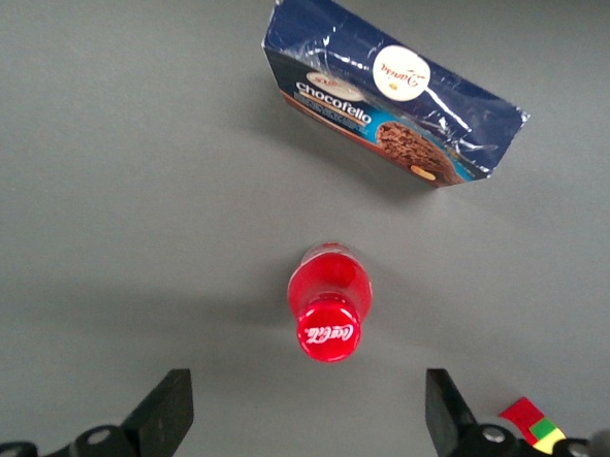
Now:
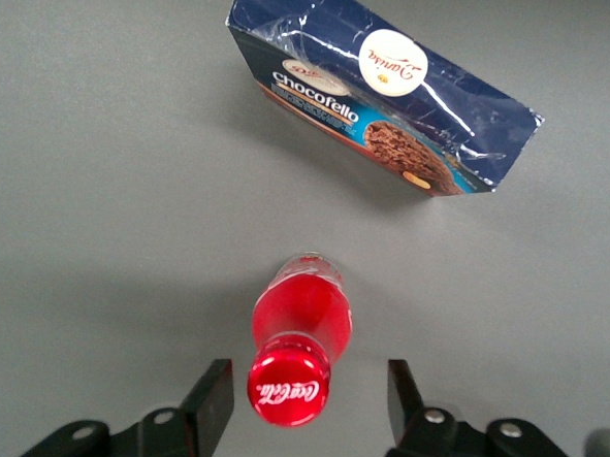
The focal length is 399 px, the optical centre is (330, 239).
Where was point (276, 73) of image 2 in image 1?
[299, 83]
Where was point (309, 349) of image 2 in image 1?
[344, 301]
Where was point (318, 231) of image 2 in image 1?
[336, 221]
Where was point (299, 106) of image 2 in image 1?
[318, 111]
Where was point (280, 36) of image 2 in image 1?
[307, 54]
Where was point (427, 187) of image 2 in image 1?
[433, 178]
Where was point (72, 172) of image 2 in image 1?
[118, 176]
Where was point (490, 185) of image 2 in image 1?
[486, 172]
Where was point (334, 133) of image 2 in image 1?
[349, 134]
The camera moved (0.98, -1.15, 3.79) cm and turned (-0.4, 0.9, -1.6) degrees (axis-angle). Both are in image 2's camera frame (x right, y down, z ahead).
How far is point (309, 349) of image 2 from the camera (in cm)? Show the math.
Same point in image 1: (344, 301)
Lens distortion: small
With the camera's turn undone = (344, 301) rotated by (0.4, -0.9, 1.6) degrees = (336, 298)
Shift in y = 298 - 349 = -51 px
Pixels from centre = 298 - 239 = 59 px
Depth = (focal length * move down - pixels from centre * move ahead) / shift = (399 * (-1.15) - 59 * 3.79) / (-51) = (-458.85 - 223.61) / (-51) = -682.46 / (-51) = 13.4 cm
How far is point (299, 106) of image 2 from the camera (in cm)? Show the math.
Same point in image 1: (318, 111)
Lens distortion: small
With the camera's turn undone = (318, 111) rotated by (0.4, -0.9, 1.6) degrees = (315, 107)
Shift in x = 315 - 299 = 16 px
Pixels from centre = 315 - 330 = -15 px
Depth = (focal length * move right - pixels from centre * move ahead) / shift = (399 * 0.98 - (-15) * 3.79) / 16 = (391.02 - (-56.85)) / 16 = 447.87 / 16 = 28.0 cm
